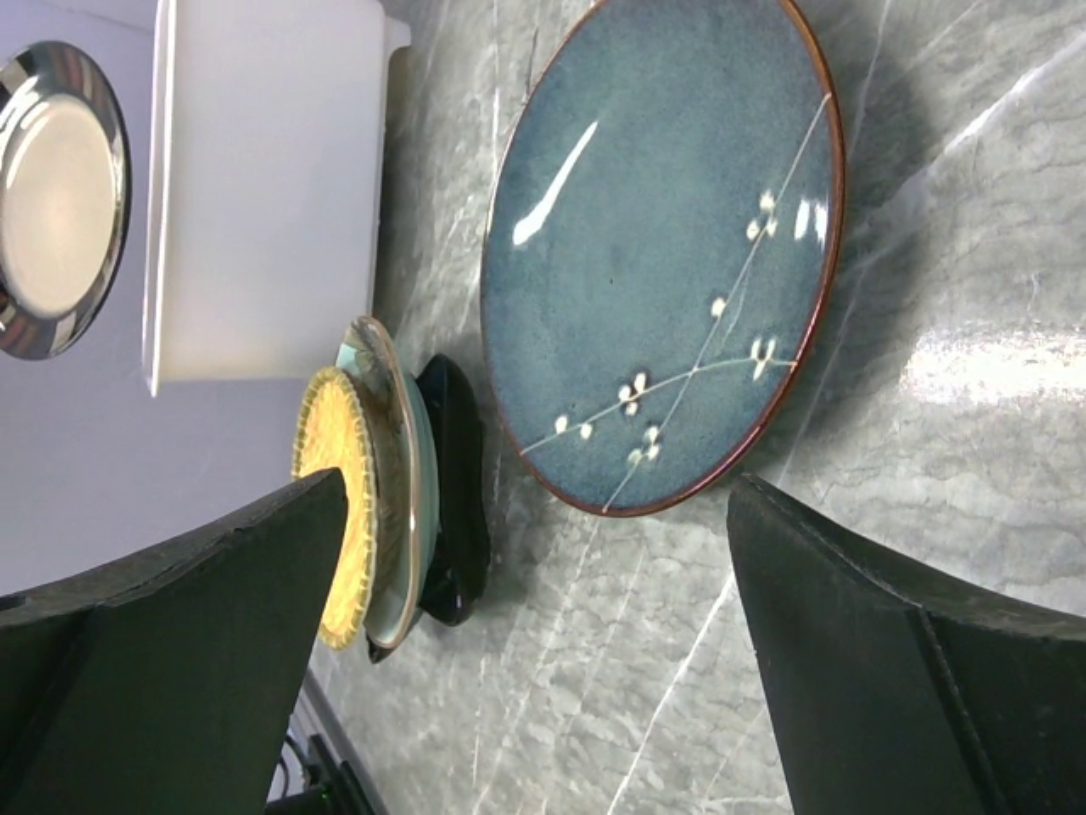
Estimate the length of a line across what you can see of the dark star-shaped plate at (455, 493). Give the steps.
Physical size ≈ 14.2 cm
Edge pixels: (451, 360), (455, 625)
Size in the image = √((455 - 451)² + (625 - 360)²) = 265 px
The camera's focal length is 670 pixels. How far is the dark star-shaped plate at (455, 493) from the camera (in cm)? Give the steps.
Depth = focal length × physical size / size in the image = 670 × 14.2 / 265 = 35.9 cm
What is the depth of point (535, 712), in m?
0.353
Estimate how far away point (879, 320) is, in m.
0.200
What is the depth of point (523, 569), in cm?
36.7
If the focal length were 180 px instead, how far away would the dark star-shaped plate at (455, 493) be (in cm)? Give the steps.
Depth = focal length × physical size / size in the image = 180 × 14.2 / 265 = 9.6 cm
